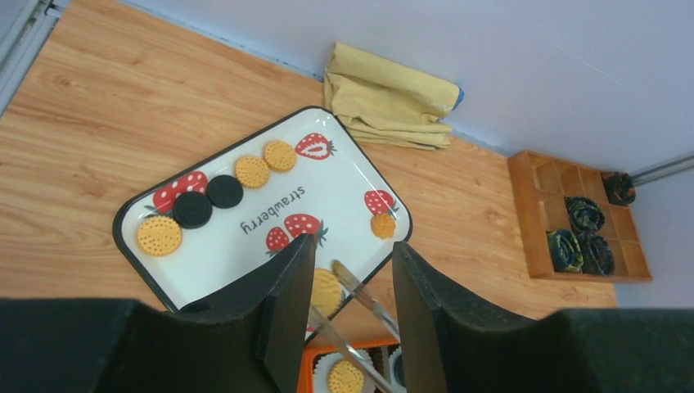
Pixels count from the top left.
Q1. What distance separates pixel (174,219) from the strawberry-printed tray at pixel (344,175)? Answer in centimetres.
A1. About 25.1 cm, straight-line.

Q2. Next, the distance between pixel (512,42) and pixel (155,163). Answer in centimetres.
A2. Estimated: 53.8 cm.

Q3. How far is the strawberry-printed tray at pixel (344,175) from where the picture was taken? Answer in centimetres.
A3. 56.2 cm, roughly.

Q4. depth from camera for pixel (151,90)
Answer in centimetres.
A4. Maybe 47.1 cm.

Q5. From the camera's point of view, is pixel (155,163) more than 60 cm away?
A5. Nope

